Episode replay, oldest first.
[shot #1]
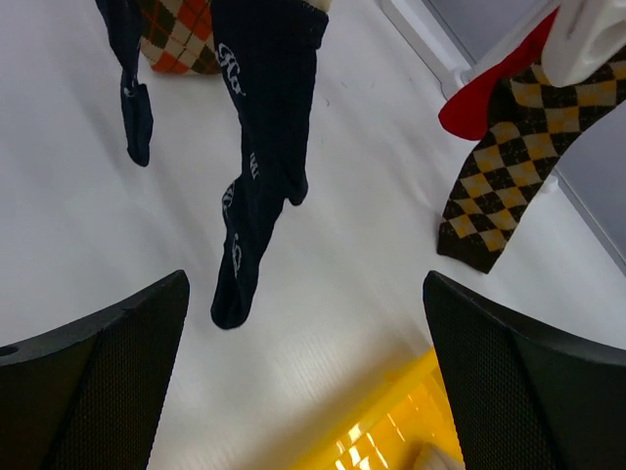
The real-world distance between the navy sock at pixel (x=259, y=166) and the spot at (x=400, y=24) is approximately 498 mm.
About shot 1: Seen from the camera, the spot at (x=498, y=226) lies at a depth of 406 mm.
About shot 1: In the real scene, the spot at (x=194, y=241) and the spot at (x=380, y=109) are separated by 291 mm, point to point.
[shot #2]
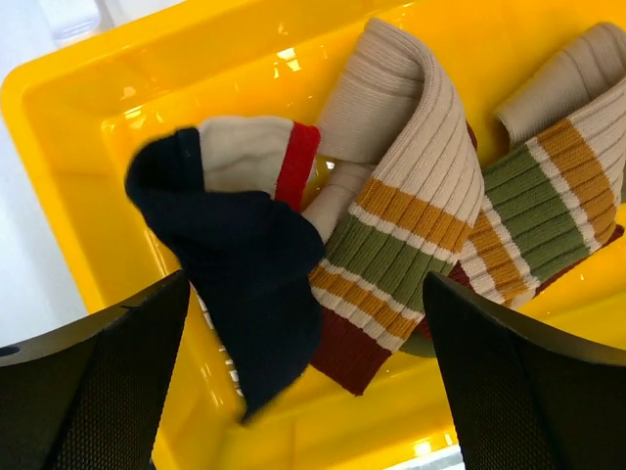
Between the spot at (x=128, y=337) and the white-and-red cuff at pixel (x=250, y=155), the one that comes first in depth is the spot at (x=128, y=337).
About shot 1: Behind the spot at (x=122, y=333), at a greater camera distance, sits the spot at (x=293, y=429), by 202 mm.
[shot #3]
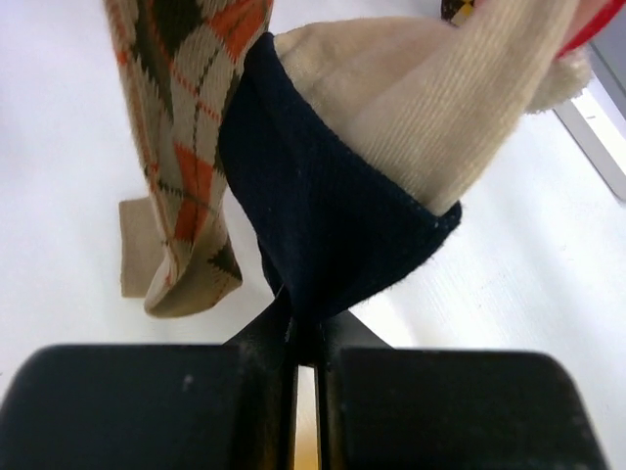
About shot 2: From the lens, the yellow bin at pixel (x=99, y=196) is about 207 mm away.
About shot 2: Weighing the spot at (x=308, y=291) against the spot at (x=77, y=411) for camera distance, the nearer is the spot at (x=77, y=411).
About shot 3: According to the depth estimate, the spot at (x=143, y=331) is 258 mm from the camera.
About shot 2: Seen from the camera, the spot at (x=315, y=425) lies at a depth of 228 mm.
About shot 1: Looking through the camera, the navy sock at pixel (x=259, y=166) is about 164 mm away.
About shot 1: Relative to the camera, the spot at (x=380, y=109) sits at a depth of 480 mm.
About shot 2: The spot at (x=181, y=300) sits 139 mm from the camera.
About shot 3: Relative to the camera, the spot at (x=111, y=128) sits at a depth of 293 mm.
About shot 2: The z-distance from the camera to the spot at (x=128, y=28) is 173 mm.
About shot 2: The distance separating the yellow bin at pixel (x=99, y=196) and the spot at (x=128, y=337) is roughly 136 mm.
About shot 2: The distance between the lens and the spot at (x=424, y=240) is 198 mm.
